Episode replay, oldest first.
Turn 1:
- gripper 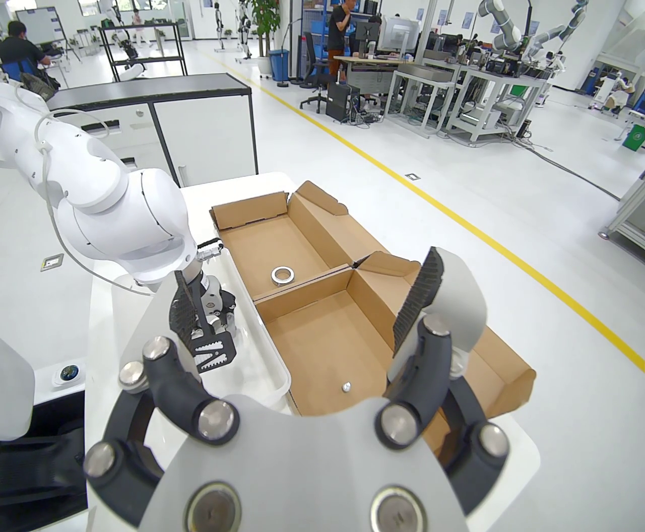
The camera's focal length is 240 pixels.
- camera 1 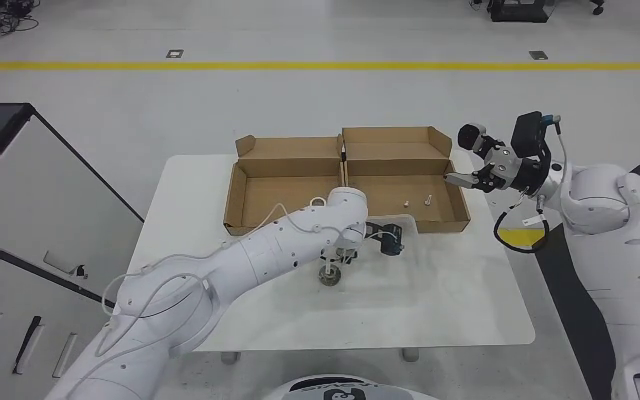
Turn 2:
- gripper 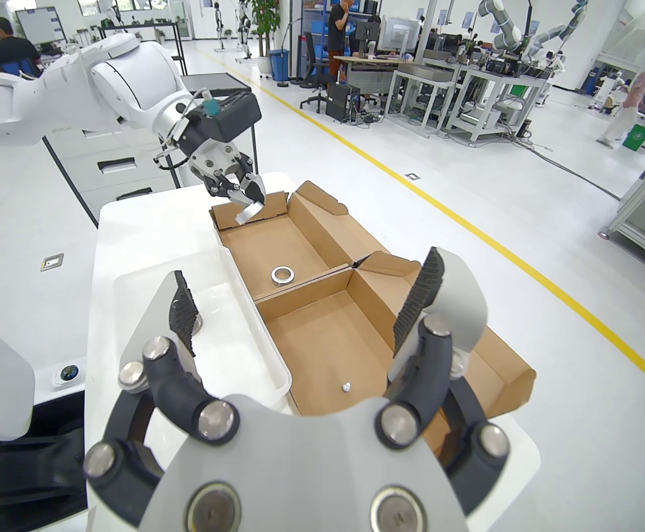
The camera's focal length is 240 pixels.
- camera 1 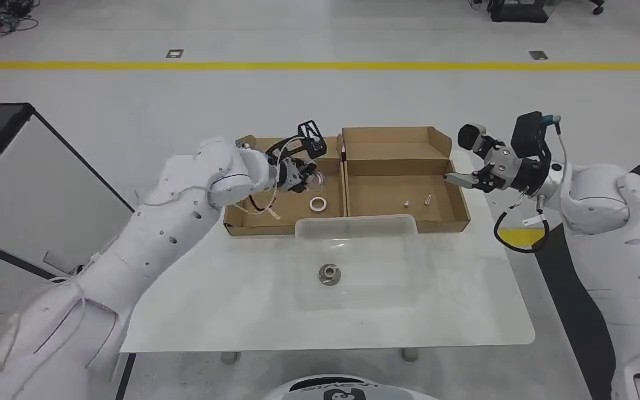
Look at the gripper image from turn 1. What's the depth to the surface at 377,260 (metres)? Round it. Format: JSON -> {"result_m": 0.5}
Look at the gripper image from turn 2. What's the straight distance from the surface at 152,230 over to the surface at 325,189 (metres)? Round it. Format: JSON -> {"result_m": 1.7}
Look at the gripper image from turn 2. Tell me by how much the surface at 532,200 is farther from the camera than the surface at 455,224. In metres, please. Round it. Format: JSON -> {"result_m": 0.4}
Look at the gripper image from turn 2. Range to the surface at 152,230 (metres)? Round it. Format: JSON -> {"result_m": 0.6}
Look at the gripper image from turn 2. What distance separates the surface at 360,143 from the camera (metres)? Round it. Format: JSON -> {"result_m": 2.9}
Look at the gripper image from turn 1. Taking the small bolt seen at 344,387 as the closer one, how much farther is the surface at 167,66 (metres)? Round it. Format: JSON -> {"result_m": 3.5}
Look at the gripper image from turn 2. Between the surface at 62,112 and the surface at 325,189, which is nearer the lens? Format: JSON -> {"result": "surface at 62,112"}
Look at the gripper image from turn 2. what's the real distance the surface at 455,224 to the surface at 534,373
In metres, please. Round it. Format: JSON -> {"result_m": 1.7}
